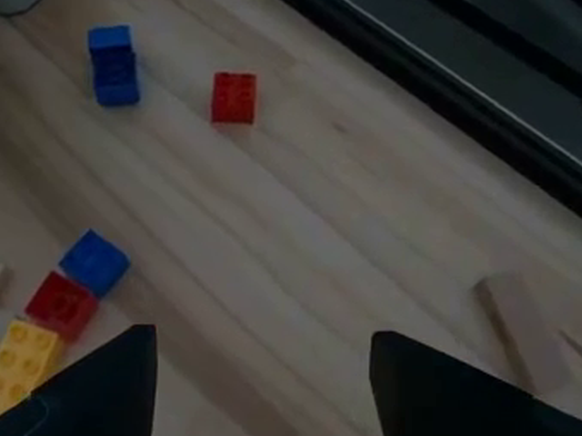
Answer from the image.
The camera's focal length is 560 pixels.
[INFO] distance the blue brick located at (97, 263) to the small tan wooden block located at (531, 345): 27.6cm
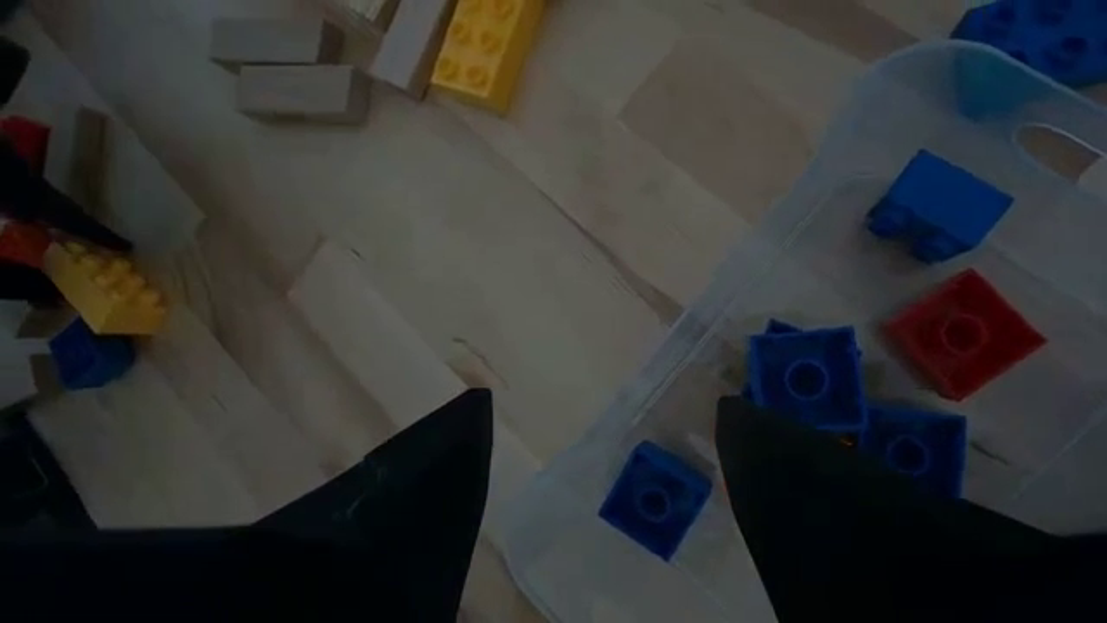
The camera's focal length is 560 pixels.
[INFO] distance the small blue brick located at (94, 357) to the small blue block located at (659, 494): 32.4cm
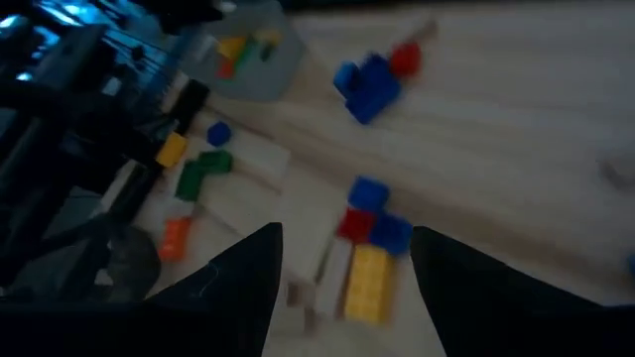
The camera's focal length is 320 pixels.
[INFO] distance the yellow brick located at (171, 153) to the small blue brick located at (369, 193): 43.7cm
